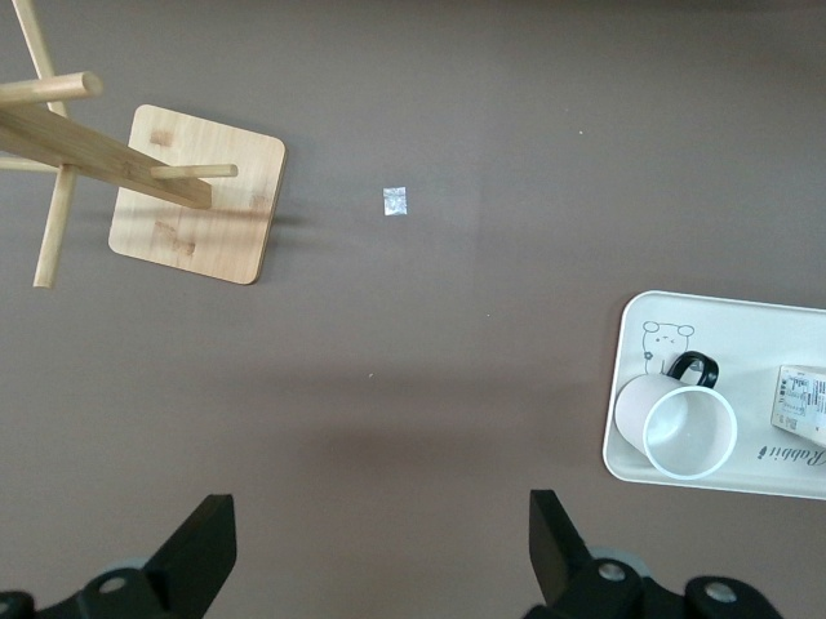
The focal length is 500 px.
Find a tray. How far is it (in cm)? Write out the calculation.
Location: (753, 338)
Endpoints: (712, 488), (730, 299)
Size in pixels = √((730 - 712)² + (488 - 299)²) = 190 px
True size ≈ 22.2 cm
Depth = focal length × true size / size in pixels = 500 × 22.2 / 190 = 58.4 cm
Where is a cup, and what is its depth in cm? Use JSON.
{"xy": [678, 422], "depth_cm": 57.6}
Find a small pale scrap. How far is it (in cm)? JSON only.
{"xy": [394, 194], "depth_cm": 54.7}
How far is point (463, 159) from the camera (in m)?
0.546
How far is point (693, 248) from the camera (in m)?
0.562
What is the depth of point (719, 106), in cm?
55.0
